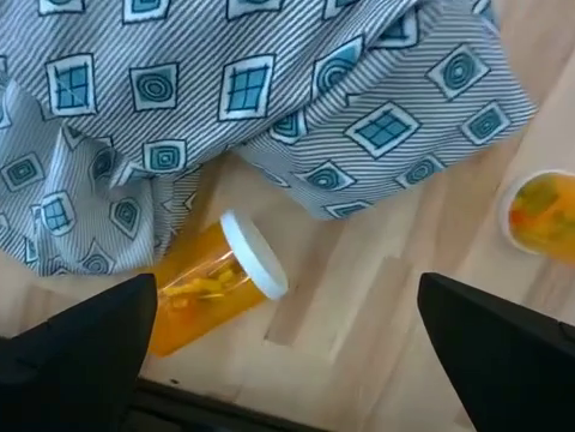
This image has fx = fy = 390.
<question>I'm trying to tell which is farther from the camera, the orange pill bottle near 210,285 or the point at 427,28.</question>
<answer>the orange pill bottle near 210,285</answer>
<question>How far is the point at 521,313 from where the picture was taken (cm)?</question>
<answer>8.3 cm</answer>
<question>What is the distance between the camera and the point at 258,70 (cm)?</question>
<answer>11.5 cm</answer>
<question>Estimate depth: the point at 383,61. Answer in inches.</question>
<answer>4.5 in</answer>
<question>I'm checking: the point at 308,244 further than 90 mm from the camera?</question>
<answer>yep</answer>
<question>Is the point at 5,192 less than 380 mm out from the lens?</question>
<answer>yep</answer>
